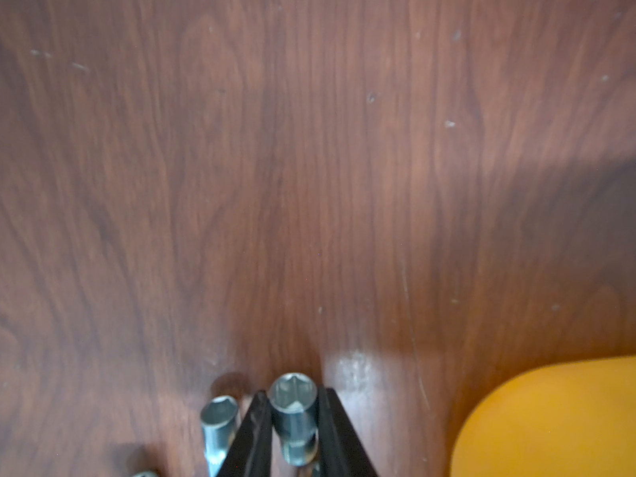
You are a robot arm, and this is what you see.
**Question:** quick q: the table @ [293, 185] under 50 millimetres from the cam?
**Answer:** No

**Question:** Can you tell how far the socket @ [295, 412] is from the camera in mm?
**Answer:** 84 millimetres

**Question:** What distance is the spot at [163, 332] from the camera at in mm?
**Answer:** 92 millimetres

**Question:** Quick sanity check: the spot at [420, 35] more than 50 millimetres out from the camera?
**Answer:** Yes

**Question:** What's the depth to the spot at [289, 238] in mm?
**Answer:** 90 millimetres

